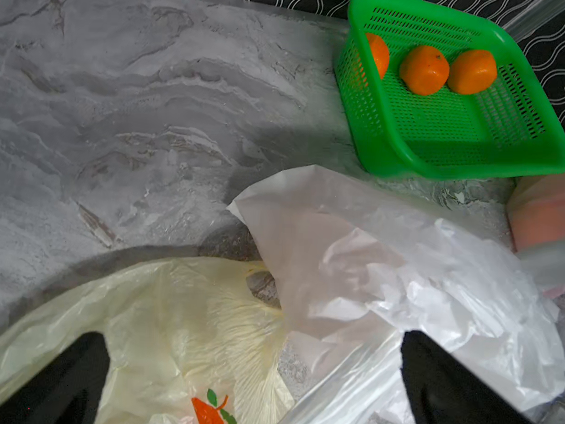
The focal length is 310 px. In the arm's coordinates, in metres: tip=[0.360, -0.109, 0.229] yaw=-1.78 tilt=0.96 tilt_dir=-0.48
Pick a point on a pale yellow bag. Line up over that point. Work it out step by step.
Pale yellow bag: at (158, 345)
Where the gripper would land: (177, 339)
Offset right in the picture ~ -0.014 m
Offset up in the picture ~ -0.004 m
Picture right, in the arm's axes = (cos(yaw), sin(yaw)) = (cos(-1.78), sin(-1.78)) = (-0.208, -0.978)
Picture up, in the arm's axes = (-sin(yaw), cos(yaw)) = (0.978, -0.208)
Move = offset right * picture right + offset up * picture up = -0.014 * (-0.208, -0.978) + (-0.004) * (0.978, -0.208) = (-0.001, 0.015) m
New position = tip + move = (0.360, -0.109) + (-0.001, 0.015) = (0.359, -0.094) m
Length of the move = sqrt((-0.001)**2 + 0.015**2) = 0.015 m
Lined up before the move (within 0.02 m)? 0.015 < 0.02, so yes
